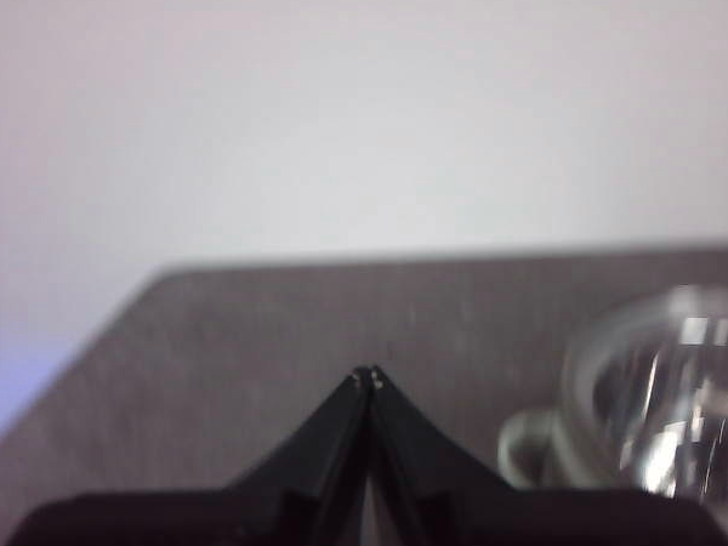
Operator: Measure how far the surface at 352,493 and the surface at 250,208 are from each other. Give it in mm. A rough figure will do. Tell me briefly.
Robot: Approximately 736 mm.
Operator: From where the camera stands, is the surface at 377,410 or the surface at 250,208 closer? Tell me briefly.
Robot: The surface at 377,410, I think.
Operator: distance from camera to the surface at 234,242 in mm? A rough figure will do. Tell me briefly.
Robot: 830 mm.
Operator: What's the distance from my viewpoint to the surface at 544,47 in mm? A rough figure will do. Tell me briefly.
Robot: The camera is 707 mm from the surface at 544,47.
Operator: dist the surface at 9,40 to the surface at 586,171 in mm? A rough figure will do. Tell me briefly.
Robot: Approximately 789 mm.
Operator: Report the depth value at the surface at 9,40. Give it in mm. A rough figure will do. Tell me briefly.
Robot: The surface at 9,40 sits about 713 mm away.
